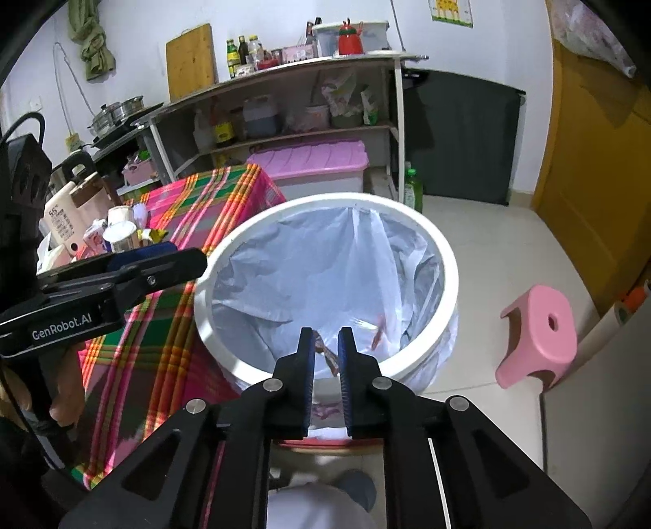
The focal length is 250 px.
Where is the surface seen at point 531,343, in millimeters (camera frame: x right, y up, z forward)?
(496, -164, 426)

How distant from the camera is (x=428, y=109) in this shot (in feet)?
2.93

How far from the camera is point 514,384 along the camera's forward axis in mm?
514

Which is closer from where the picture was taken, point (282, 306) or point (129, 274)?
point (129, 274)

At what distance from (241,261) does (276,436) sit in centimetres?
23.8

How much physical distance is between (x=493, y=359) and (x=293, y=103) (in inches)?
53.68

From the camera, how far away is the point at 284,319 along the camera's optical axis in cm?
33.4

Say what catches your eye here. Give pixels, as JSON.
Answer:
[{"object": "pink stool", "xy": [540, 334]}, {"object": "brown wrapper", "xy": [327, 355]}]

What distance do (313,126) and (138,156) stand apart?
0.84m

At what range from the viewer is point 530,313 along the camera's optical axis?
1.539 feet

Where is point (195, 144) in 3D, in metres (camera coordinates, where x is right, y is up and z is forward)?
(-0.688, 0.699, 1.092)

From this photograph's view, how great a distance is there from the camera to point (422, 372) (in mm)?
190

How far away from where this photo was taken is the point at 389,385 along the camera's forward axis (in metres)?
0.08

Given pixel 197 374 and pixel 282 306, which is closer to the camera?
pixel 197 374

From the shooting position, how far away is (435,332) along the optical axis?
0.502 feet

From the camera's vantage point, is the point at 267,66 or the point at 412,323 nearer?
the point at 412,323

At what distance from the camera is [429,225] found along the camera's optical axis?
0.23 metres

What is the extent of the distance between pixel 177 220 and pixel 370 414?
0.39 m
